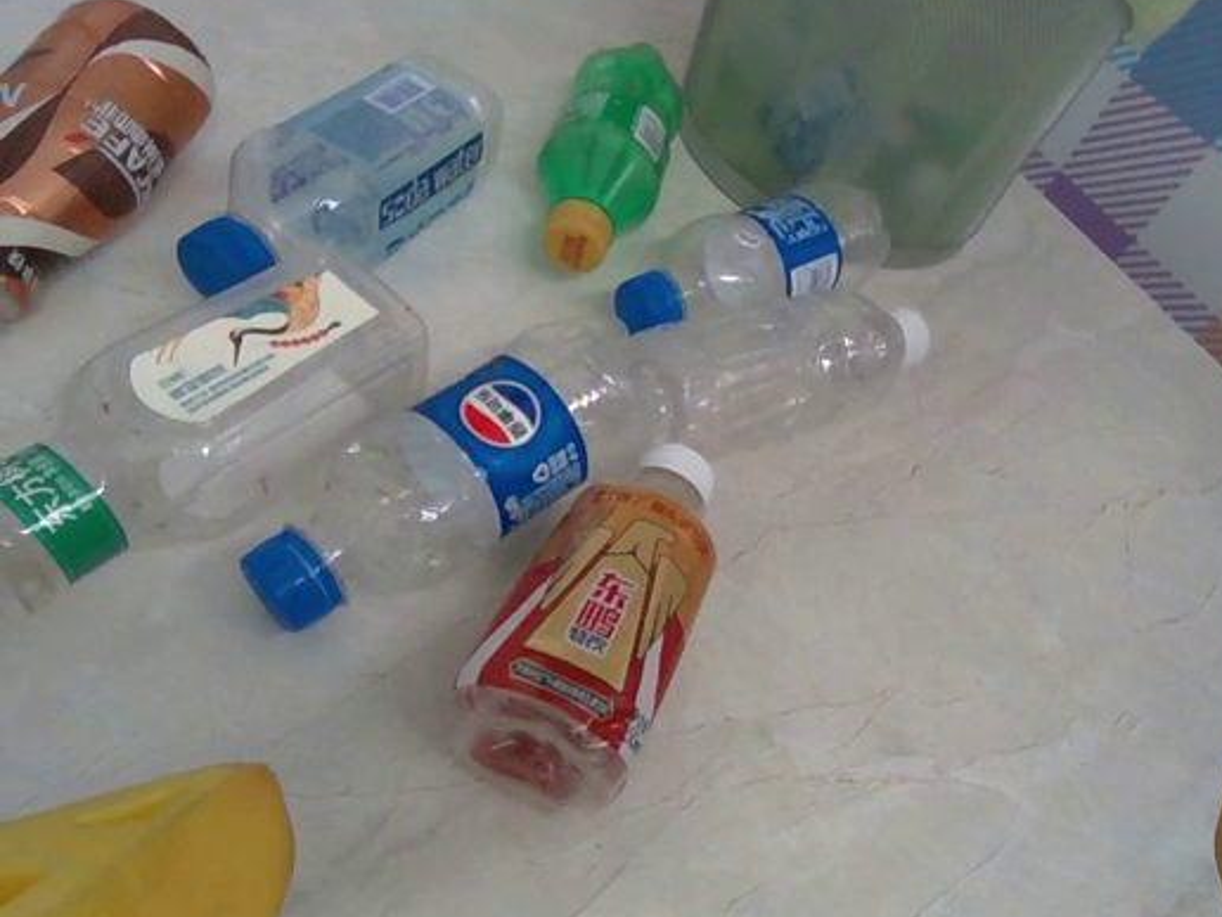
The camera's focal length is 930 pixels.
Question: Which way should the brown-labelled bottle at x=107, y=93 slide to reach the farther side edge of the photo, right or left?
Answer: right

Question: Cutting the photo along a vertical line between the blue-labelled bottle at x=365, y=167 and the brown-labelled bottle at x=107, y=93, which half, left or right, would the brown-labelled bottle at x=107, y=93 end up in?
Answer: left

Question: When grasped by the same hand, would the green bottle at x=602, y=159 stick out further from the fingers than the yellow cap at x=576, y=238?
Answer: yes

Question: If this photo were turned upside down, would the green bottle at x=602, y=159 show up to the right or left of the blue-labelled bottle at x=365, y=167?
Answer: left

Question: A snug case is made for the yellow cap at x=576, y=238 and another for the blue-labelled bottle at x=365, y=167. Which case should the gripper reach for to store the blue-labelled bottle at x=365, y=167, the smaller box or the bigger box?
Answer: the bigger box

